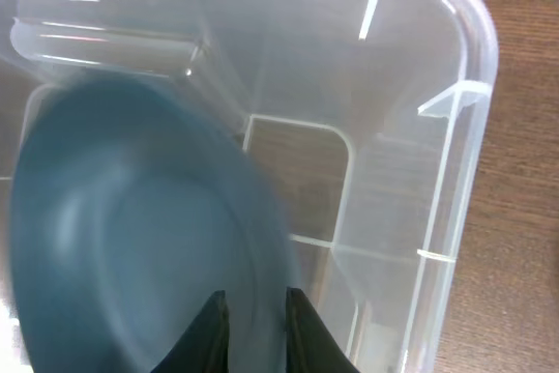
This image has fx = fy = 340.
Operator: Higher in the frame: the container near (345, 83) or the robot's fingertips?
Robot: In the frame, the container near (345, 83) appears higher than the robot's fingertips.
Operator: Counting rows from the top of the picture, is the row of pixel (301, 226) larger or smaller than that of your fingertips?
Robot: The row number is smaller for pixel (301, 226).
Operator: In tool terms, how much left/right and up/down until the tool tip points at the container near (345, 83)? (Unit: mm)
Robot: Translate 62 mm right and 41 mm up.
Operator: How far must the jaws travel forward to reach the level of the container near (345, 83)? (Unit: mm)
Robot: 155 mm or so.
